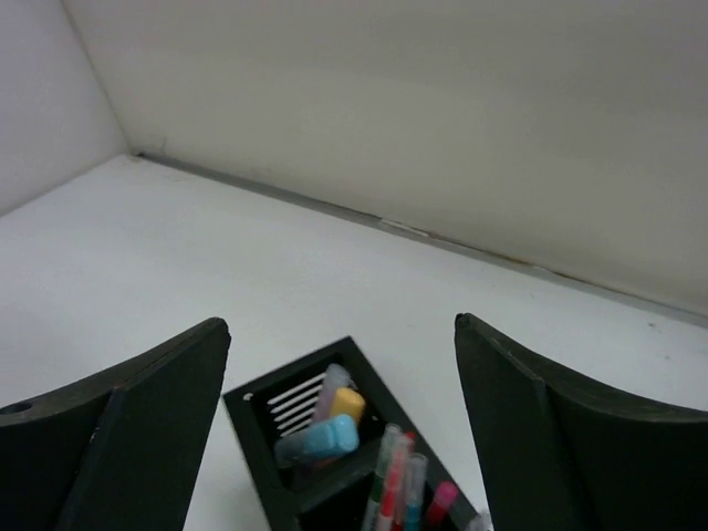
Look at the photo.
[request] What is the Euclidean distance between pixel (41, 76) and pixel (466, 269)?
(1) 32 in
(2) 9 in
(3) 17 in
(4) 5 in
[reply] (1)
[request] What is the Euclidean distance between pixel (92, 474) and pixel (276, 302)?
(1) 19 in
(2) 34 in
[reply] (1)
[request] What is the Euclidean distance between pixel (371, 309) and pixel (156, 512)?
(1) 12 in
(2) 25 in
(3) 18 in
[reply] (3)
[request] Pixel (156, 512) and pixel (448, 179): which is further from the camera?
(1) pixel (448, 179)
(2) pixel (156, 512)
[reply] (1)
[request] Distance of pixel (92, 474) from the lens?
(1) 3 in
(2) 7 in
(3) 4 in
(4) 2 in
[reply] (1)
[request] Tell me how far into the scene pixel (371, 309) sits, measured from the camera.
(1) 40 in
(2) 6 in
(3) 21 in
(4) 11 in
[reply] (3)
[request] At what distance from the camera does pixel (276, 302) appear?
(1) 22 in
(2) 16 in
[reply] (1)
[request] Tell me if pixel (466, 269) is nearer to the camera than 40 in.
(1) No
(2) Yes
[reply] (2)
